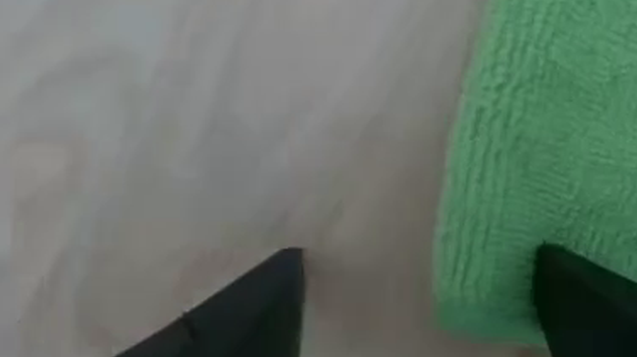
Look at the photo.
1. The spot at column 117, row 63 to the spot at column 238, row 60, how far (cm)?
Around 2.5 cm.
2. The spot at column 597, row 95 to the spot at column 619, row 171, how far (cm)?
Around 1.6 cm.
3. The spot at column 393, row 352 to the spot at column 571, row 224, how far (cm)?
Around 4.4 cm.
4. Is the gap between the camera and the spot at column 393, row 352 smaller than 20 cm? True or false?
true
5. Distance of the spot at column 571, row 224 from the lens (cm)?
10.5 cm or so.
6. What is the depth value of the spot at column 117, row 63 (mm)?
Depth: 117 mm.
